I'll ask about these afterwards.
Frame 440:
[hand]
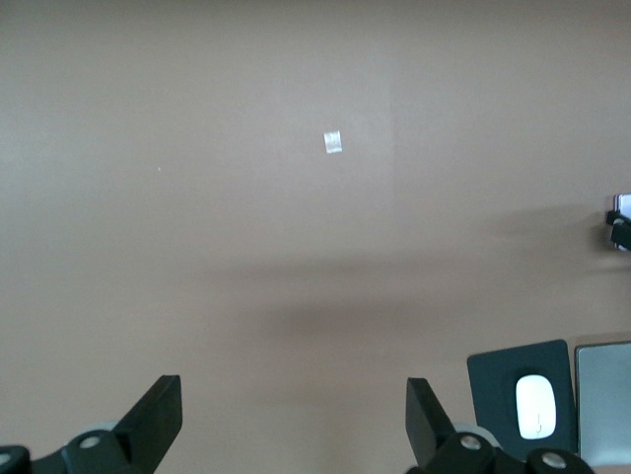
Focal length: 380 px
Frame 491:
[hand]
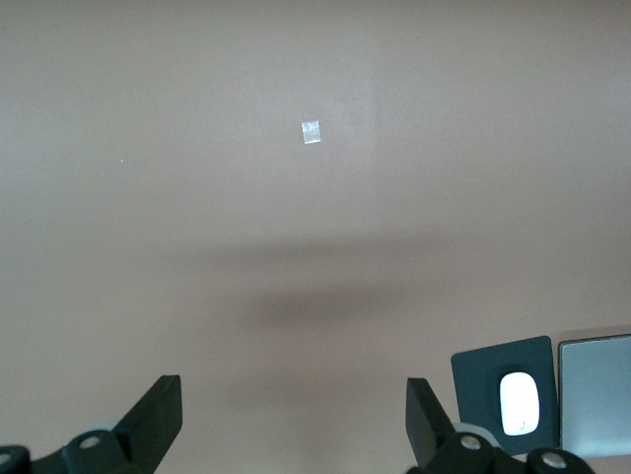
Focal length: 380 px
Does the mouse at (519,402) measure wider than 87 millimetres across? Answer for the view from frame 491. nope
